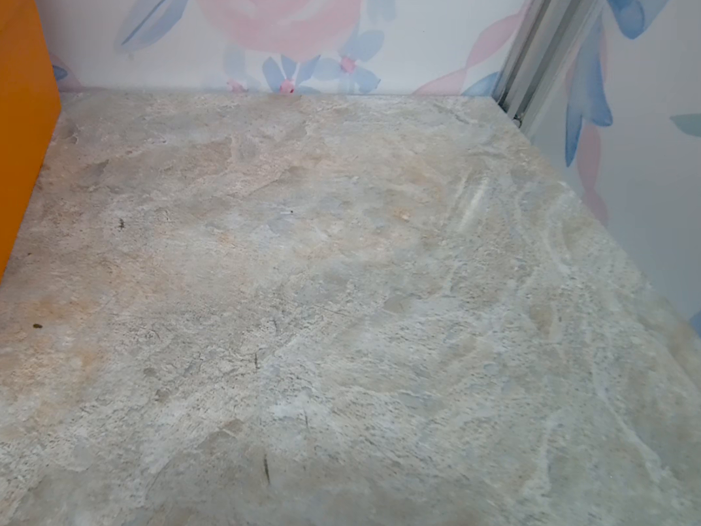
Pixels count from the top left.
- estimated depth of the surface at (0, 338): 17cm
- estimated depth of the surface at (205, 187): 28cm
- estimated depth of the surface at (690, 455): 22cm
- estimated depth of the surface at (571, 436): 21cm
